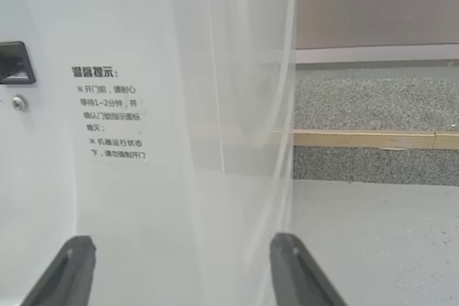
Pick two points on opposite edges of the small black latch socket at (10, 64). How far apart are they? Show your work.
Actual size ≈ 2.3 cm
Opposite edges: (4, 42), (17, 84)
Apparent size = √((17 − 4)² + (84 − 42)²) = 44 px
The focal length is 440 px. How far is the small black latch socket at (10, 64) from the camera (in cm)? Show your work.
Distance = focal length × actual size ÷ apparent size = 440 × 2.3 ÷ 44 = 23.0 cm
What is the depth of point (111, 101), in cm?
21.1
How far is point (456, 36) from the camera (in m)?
1.04
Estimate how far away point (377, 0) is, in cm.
104.0
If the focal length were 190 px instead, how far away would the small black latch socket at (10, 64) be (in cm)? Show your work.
Distance = focal length × actual size ÷ apparent size = 190 × 2.3 ÷ 44 = 9.9 cm
